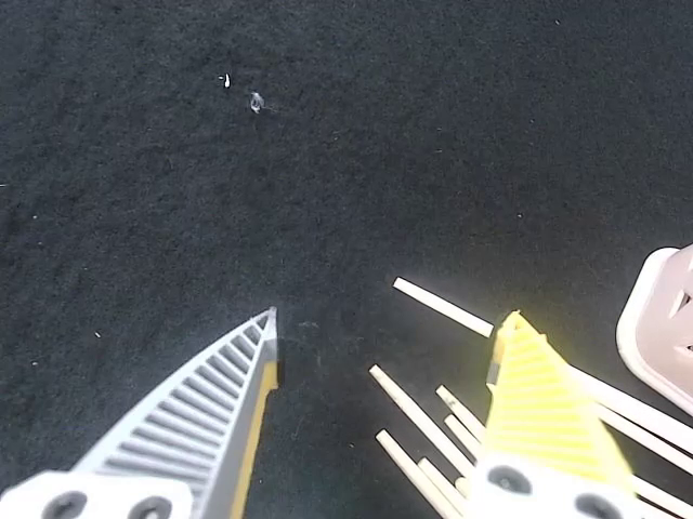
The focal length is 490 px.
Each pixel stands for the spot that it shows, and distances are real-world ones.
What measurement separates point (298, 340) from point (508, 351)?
93 mm

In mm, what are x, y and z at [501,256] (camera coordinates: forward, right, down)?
(225, 77, 2)

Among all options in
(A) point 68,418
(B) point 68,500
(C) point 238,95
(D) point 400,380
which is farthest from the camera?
(C) point 238,95

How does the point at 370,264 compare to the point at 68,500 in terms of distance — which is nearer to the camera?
the point at 68,500

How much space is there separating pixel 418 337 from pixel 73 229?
145 millimetres

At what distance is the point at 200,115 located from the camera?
0.719ft

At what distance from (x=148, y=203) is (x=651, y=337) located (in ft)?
0.727

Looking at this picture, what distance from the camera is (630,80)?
279 millimetres

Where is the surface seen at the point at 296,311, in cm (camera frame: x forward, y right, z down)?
(19.9, -1.5, 2.4)

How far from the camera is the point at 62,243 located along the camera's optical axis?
192 mm

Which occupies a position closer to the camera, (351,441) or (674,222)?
(351,441)

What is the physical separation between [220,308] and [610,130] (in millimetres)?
222

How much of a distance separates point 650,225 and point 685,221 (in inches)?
0.92

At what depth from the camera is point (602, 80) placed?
27.4 centimetres

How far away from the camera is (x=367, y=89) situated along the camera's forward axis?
24.0 centimetres

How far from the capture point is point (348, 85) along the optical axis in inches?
9.40

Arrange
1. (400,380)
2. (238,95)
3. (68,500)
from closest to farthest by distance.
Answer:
(68,500), (400,380), (238,95)

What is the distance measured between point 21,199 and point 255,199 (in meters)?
0.091

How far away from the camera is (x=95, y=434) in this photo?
0.567 feet

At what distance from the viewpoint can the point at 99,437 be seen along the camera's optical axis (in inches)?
6.79

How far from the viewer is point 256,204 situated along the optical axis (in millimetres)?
211

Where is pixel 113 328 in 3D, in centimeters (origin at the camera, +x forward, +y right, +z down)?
(18.5, -8.3, 2.8)

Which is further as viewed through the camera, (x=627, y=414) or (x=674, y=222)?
(x=674, y=222)
